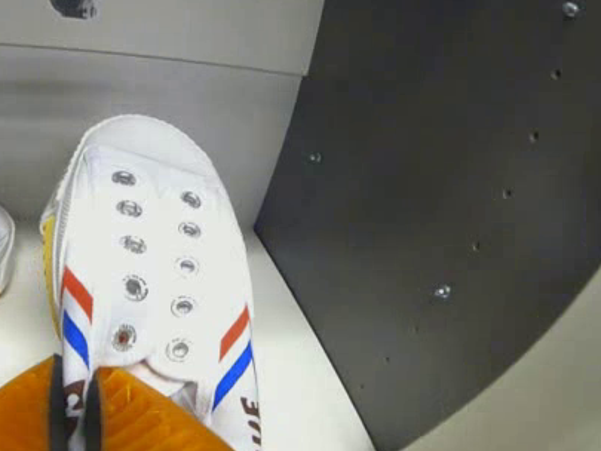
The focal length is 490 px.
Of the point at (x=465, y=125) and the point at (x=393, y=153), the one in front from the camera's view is the point at (x=465, y=125).
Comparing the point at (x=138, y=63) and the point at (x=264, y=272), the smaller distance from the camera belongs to the point at (x=138, y=63).
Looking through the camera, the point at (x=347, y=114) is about 32 cm away.
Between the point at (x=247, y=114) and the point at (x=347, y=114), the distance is 8 cm.
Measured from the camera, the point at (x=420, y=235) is 26 cm away.
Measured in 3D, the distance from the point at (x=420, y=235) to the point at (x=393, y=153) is 6 cm.
